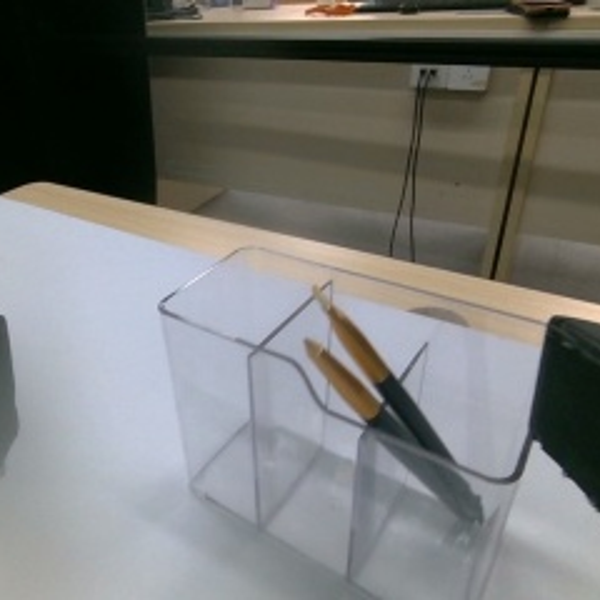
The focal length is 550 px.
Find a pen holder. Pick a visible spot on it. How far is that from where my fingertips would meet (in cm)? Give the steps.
Where the fingertips would meet: pixel (267, 330), depth ≈ 11.2 cm
Pen holder: pixel (301, 468), depth ≈ 19.4 cm
Forward = object depth − fingertip depth = 19.4 − 11.2 = 8.2 cm
Right of the fingertips ≈ 1.9 cm
Down from the fingertips ≈ 5.4 cm
Distance = √(forward² + right² + down²) = √(8.2² + 1.9² + 5.4²) = 10.0 cm
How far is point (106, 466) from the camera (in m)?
0.269
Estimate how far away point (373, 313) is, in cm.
21.3
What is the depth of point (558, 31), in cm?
104.8
